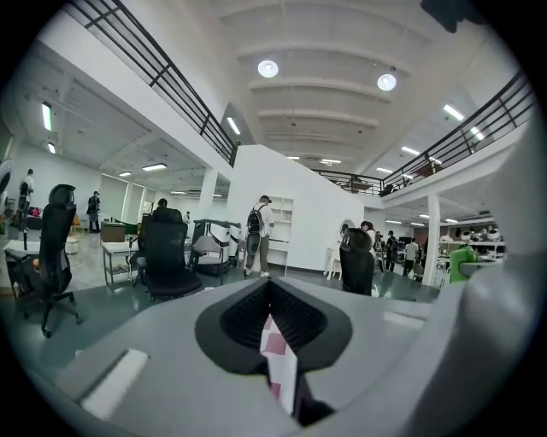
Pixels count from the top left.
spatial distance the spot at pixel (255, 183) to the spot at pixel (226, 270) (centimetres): 240
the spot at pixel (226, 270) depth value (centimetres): 252
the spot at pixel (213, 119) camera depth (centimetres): 275
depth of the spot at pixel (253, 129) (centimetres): 495
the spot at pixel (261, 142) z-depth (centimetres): 607
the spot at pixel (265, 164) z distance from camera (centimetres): 365
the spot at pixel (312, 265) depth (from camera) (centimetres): 319
